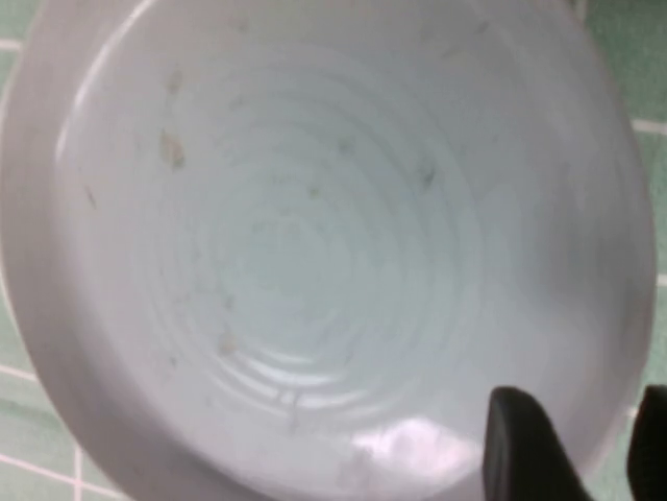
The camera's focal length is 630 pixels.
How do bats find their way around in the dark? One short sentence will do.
Most bats make high-pitched calls and listen for the echoes.
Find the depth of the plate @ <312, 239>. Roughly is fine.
8 inches.
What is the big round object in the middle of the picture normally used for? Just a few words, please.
Holding or serving food
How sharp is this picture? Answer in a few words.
Rather blurry and soft
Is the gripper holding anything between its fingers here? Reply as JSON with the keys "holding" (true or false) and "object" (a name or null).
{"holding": false, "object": null}
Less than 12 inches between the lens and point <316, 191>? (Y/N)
Y.
